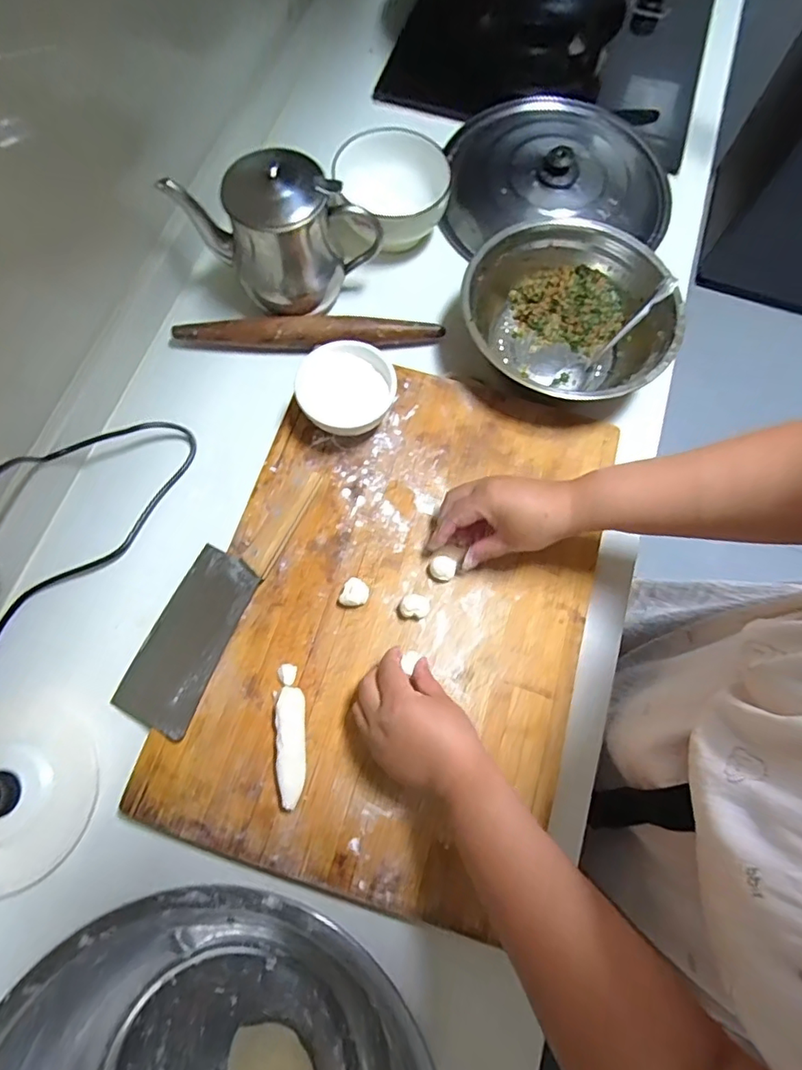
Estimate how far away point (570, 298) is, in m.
0.546
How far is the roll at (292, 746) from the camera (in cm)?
46.4
